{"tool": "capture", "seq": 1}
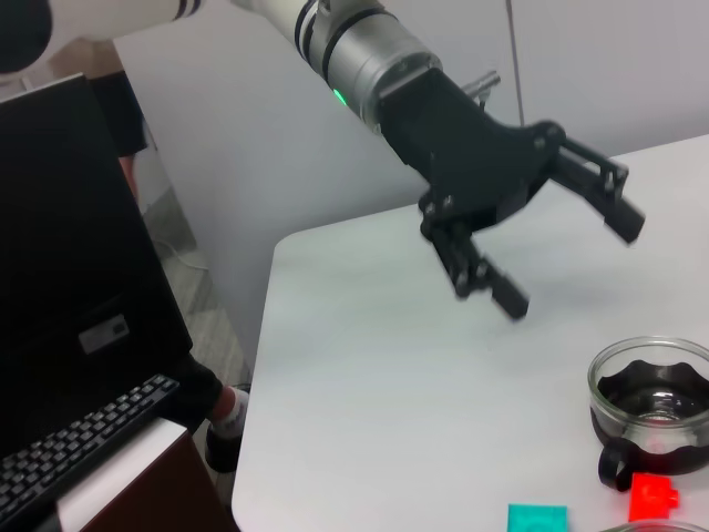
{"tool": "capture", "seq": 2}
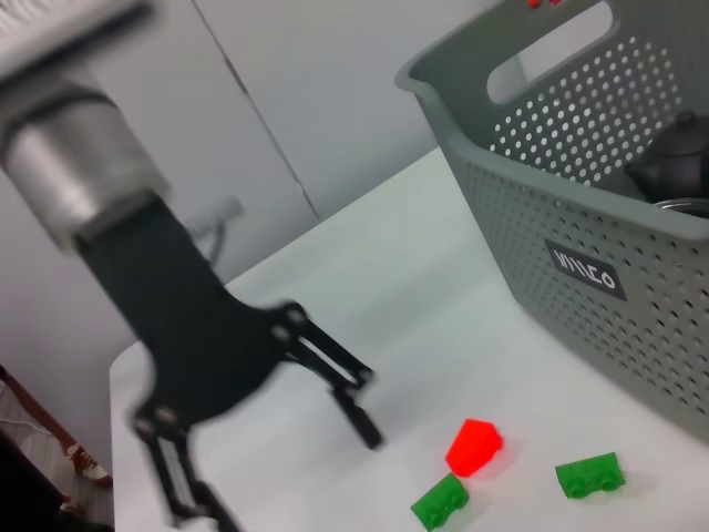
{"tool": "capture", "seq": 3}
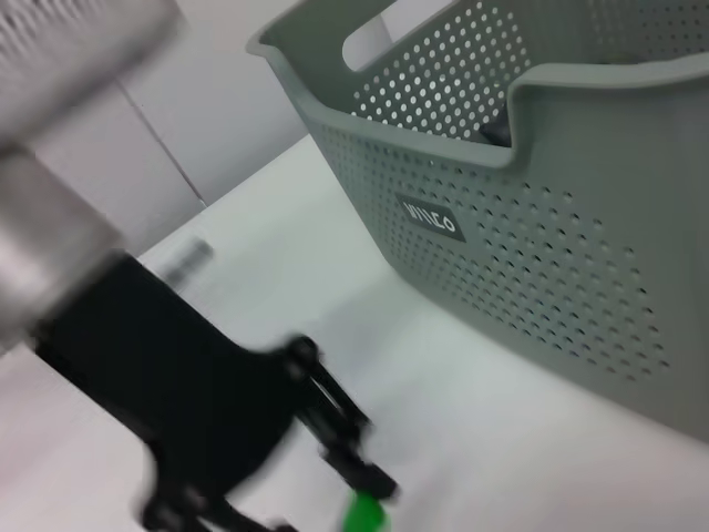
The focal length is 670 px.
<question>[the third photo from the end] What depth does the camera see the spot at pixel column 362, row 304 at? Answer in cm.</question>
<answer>60.2 centimetres</answer>
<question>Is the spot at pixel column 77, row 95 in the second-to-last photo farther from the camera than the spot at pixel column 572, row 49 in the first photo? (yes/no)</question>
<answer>no</answer>
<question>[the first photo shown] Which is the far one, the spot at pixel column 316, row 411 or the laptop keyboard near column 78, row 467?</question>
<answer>the laptop keyboard near column 78, row 467</answer>
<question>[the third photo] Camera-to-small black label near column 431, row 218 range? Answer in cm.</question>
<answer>35.2 centimetres</answer>
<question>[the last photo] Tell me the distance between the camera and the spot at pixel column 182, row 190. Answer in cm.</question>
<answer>80.5 centimetres</answer>
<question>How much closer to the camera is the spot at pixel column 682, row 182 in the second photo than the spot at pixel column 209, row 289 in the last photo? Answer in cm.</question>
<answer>15.1 centimetres</answer>
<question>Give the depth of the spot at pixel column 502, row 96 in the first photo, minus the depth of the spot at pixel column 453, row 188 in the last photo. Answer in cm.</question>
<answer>41.5 centimetres</answer>
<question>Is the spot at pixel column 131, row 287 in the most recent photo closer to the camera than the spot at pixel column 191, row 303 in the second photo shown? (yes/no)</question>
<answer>yes</answer>
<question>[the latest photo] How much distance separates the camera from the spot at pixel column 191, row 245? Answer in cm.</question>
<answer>72.9 centimetres</answer>
